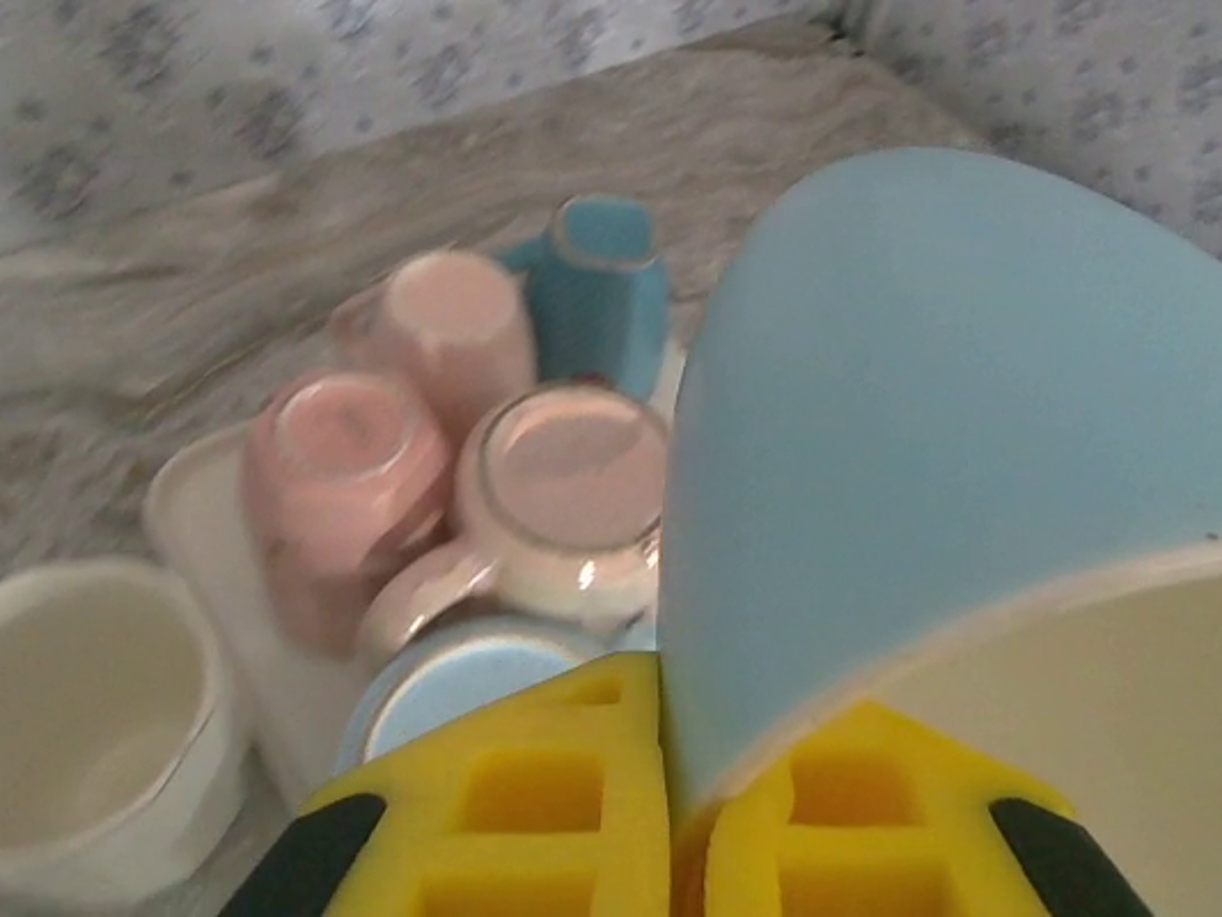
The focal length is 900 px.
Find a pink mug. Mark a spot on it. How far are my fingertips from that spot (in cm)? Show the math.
Where the fingertips would meet: at (686, 706), depth ≈ 9.3 cm
Pink mug: at (345, 464), depth ≈ 30.8 cm
Ahead = object depth - fingertip depth = 30.8 - 9.3 = 21.5 cm
Right of the fingertips ≈ -11.4 cm
Down from the fingertips ≈ -0.2 cm
Straight-line distance = √(ahead² + right² + down²) = √(21.5² + (-11.4)² + (-0.2)²) = 24.3 cm
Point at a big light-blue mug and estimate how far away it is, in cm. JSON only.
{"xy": [1025, 482], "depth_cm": 6.2}
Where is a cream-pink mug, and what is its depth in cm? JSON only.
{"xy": [445, 322], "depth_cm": 36.9}
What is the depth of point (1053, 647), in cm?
11.4
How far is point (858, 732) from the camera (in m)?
0.071
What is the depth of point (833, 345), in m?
0.086
